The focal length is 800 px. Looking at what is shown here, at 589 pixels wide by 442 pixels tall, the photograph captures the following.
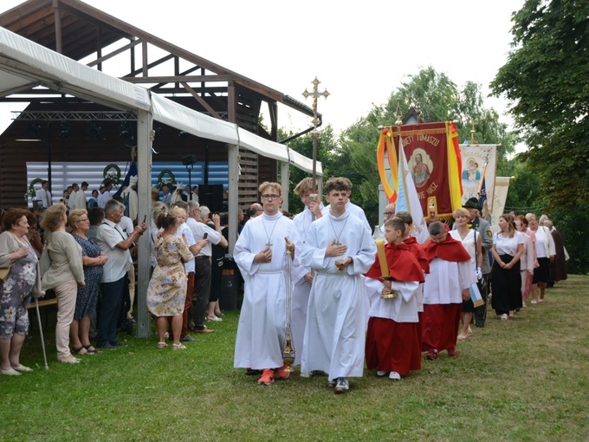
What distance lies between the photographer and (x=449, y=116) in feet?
180

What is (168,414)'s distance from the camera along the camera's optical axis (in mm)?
6739

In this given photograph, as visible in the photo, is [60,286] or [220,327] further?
[220,327]

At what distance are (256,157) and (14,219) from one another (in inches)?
758

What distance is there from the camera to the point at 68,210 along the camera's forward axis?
2255 centimetres

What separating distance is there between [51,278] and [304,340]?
2990mm

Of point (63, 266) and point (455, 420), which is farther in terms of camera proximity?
point (63, 266)

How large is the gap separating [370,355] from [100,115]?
56.9 feet

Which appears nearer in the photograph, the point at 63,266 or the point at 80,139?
the point at 63,266

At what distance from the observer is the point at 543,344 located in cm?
1112

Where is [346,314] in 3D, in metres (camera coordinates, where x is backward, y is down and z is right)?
(-7.84, 0.91, 0.50)

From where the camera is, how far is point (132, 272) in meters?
11.8

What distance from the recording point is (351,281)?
797 cm

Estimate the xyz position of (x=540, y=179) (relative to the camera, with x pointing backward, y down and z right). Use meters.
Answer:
(-29.71, -1.51, 9.03)

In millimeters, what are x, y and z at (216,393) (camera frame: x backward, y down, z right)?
(-7607, 1637, -735)

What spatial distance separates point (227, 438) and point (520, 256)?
9.81 m

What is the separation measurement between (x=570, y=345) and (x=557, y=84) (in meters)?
18.0

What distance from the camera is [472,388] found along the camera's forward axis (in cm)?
800

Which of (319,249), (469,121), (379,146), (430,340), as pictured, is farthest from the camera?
(469,121)

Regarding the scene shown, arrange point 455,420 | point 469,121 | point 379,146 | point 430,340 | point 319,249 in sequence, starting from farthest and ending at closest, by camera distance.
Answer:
1. point 469,121
2. point 379,146
3. point 430,340
4. point 319,249
5. point 455,420

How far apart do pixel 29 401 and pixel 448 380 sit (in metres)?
4.20

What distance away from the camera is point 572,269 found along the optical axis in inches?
1394

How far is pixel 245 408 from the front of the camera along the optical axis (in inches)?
275
